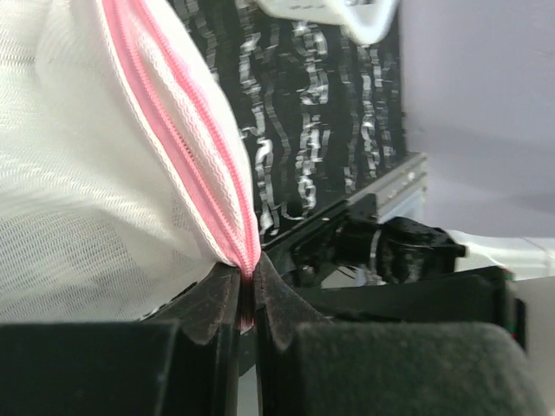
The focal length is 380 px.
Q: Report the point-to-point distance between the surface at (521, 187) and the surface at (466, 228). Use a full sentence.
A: From the surface at (521, 187) to the surface at (466, 228) it is 114 millimeters.
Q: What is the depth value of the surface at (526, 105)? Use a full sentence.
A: The surface at (526, 105) has a depth from the camera of 559 millimeters.
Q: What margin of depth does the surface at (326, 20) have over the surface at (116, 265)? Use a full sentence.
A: The depth of the surface at (326, 20) minus the depth of the surface at (116, 265) comes out to 155 millimeters.
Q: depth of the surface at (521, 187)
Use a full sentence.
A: Looking through the camera, the surface at (521, 187) is about 604 millimeters away.
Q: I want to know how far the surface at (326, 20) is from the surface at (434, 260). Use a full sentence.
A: Measured in 3D, the distance from the surface at (326, 20) to the surface at (434, 260) is 264 millimeters.
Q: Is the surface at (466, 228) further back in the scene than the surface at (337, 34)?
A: Yes
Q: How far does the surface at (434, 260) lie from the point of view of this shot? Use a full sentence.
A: The distance between the lens and the surface at (434, 260) is 410 millimeters.
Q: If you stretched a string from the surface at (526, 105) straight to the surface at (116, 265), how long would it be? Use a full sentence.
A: A straight line from the surface at (526, 105) to the surface at (116, 265) would be 610 millimeters long.
